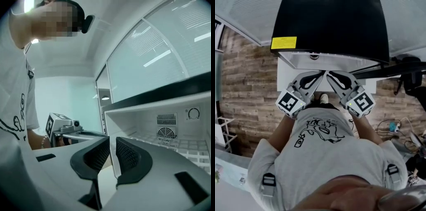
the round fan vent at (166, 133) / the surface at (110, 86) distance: 46.1 in
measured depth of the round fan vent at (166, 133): 7.5 in
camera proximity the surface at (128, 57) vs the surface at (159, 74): the surface at (159, 74)
